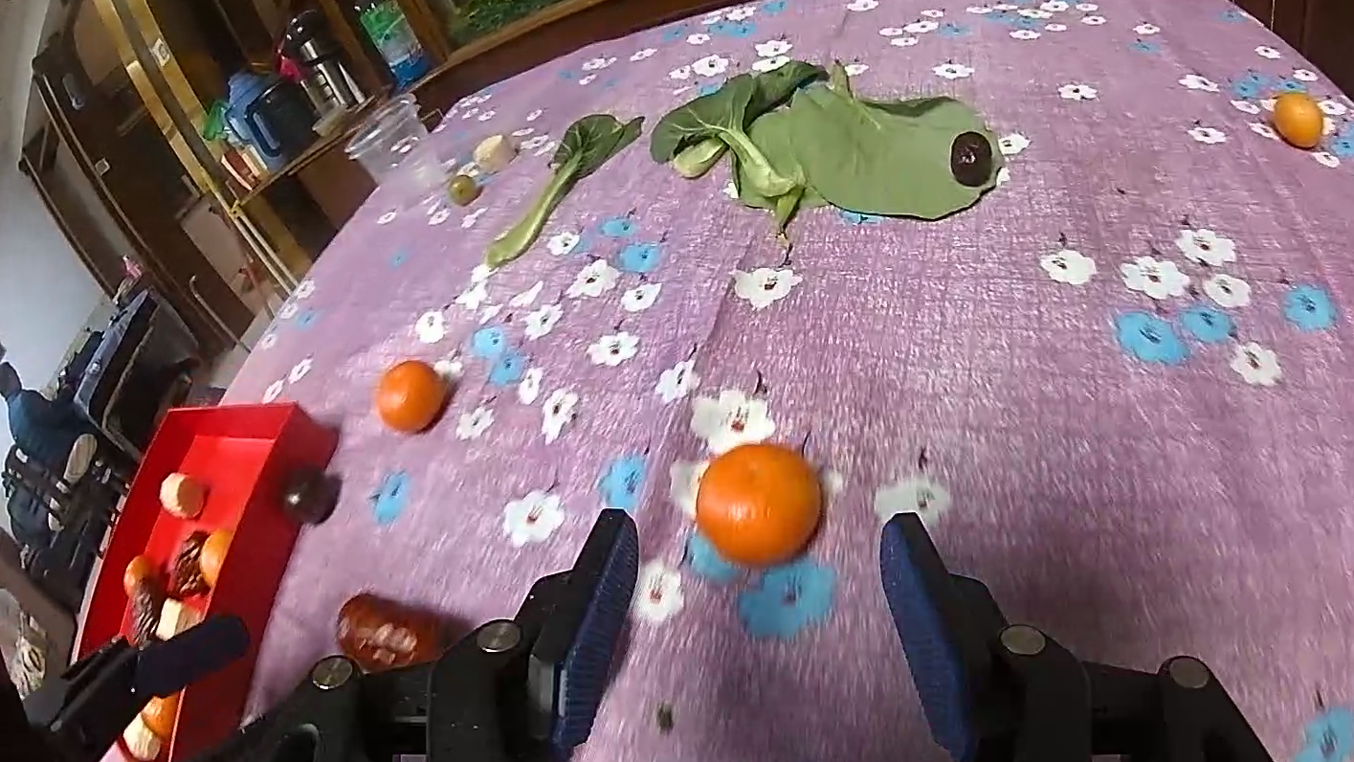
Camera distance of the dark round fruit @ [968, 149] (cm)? 23.0 cm
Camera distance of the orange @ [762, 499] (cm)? 14.3 cm
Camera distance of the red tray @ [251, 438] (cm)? 27.5 cm
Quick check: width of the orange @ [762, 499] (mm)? 32 mm
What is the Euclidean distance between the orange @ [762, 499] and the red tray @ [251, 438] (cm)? 35.6 cm
